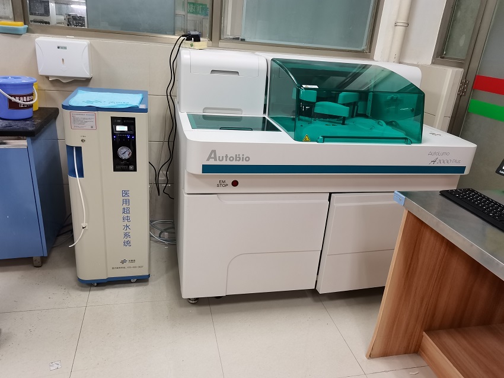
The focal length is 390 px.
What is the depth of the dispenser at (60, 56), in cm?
223.1
